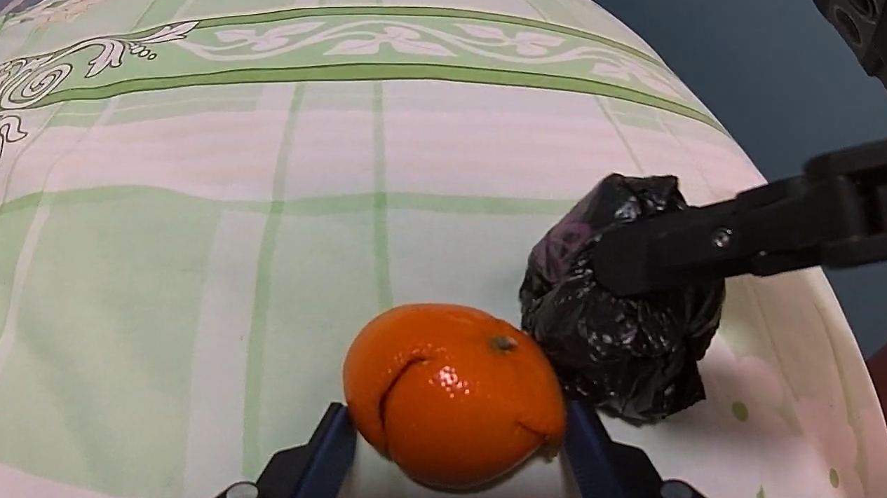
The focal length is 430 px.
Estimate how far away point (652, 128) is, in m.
0.225
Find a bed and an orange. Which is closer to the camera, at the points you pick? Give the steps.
Bed: at (177, 260), depth ≈ 13.5 cm
Orange: at (454, 395), depth ≈ 9.8 cm
Depths: 9.8 < 13.5
Closer to the camera: orange
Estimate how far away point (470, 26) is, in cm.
25.5
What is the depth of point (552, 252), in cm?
13.0
